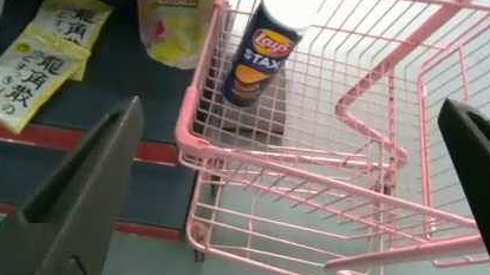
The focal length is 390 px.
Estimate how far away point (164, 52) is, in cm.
71.5
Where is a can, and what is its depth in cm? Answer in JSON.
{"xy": [278, 24], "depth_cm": 44.7}
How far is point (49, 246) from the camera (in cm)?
7.0
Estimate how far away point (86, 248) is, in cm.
8.5
